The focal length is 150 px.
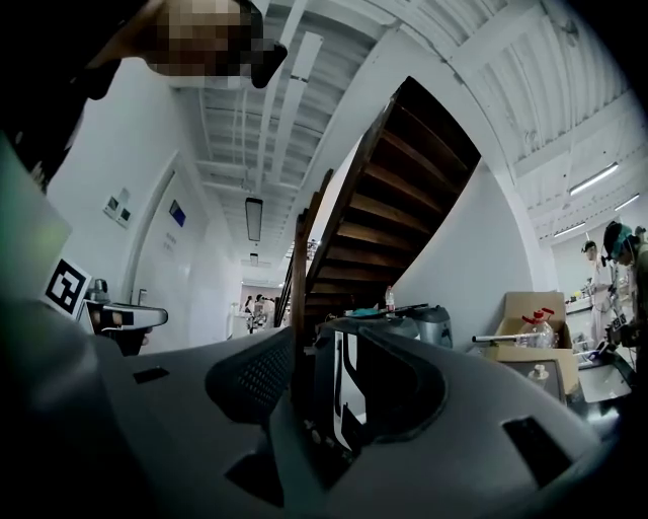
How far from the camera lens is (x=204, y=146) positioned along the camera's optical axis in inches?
43.88

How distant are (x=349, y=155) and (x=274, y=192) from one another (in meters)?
1.161

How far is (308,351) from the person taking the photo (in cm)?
178.0

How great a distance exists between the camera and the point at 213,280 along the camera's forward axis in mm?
2142

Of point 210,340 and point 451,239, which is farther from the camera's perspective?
point 210,340

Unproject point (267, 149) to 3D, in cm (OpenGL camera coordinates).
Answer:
(-56.4, 104.8, -130.7)

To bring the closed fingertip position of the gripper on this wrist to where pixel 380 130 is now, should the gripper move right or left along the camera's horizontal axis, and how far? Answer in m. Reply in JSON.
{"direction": "right", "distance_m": 0.377}

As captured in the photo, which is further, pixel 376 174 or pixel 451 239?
pixel 451 239

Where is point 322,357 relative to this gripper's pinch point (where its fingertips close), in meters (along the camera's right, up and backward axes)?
(-0.006, -0.663, -0.843)

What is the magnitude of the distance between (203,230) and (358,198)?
1.816 metres

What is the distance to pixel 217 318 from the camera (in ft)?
7.886

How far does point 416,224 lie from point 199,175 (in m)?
2.335

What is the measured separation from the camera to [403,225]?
1424mm

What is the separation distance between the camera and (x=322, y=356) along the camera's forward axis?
953 millimetres

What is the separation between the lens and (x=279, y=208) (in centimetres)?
230.0

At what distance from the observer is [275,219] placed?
259.2 centimetres

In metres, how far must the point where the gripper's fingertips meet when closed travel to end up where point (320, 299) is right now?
1.959

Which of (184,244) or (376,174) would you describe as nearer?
(376,174)

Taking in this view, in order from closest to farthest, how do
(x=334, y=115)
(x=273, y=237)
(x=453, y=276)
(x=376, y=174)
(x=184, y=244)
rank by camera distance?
(x=334, y=115), (x=376, y=174), (x=184, y=244), (x=453, y=276), (x=273, y=237)

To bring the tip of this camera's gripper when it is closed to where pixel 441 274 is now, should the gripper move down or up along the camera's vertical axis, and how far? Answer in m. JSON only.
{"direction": "down", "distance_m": 0.168}

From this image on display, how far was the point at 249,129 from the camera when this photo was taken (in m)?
1.076

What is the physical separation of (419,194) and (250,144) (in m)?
1.709

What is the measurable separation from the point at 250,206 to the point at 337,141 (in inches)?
47.38

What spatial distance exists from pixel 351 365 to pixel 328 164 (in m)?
1.519

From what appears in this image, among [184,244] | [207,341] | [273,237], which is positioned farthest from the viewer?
[273,237]

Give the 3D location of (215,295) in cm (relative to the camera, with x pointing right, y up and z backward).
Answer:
(-188.0, -70.7, -227.1)

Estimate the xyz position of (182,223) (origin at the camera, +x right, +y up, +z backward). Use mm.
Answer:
(-1287, 281, -1087)
